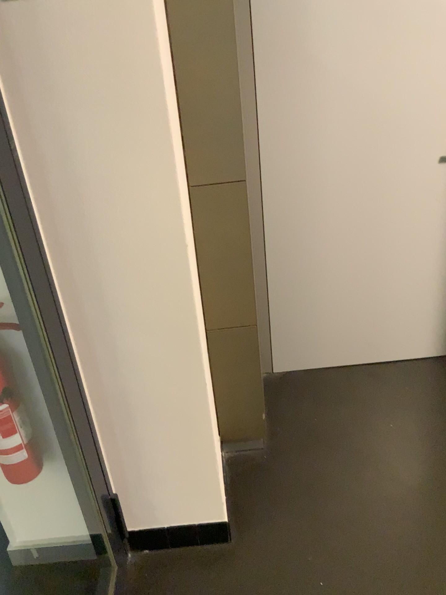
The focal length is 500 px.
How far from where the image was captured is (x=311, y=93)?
6.08ft

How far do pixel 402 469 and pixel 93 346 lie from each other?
1.22 metres

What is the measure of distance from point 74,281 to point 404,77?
144 cm

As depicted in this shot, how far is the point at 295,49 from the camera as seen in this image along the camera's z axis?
1.78m

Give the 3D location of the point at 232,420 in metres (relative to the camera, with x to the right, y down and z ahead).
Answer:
(0.04, 0.50, 1.91)

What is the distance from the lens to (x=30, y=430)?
137cm

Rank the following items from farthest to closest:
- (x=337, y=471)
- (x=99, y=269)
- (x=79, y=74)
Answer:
(x=337, y=471)
(x=99, y=269)
(x=79, y=74)

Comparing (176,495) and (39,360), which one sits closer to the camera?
(39,360)

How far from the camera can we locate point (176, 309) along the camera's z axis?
1.25 m

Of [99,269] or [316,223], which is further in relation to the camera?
[316,223]

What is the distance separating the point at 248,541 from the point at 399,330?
4.01 feet

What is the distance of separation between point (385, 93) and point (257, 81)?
1.59 ft

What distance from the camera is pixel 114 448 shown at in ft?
4.77

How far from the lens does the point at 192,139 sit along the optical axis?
4.67 ft

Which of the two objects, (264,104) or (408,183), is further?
(408,183)

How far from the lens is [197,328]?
130cm

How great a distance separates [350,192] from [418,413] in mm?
950

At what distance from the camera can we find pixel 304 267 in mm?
2184

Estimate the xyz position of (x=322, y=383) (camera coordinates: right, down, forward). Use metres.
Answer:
(0.47, 0.43, 2.31)

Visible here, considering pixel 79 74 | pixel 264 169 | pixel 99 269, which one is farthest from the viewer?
pixel 264 169

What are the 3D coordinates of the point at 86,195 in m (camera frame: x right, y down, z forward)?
(-0.30, -0.21, 1.11)

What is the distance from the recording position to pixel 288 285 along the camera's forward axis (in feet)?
7.30

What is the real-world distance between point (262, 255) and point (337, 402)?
72 centimetres
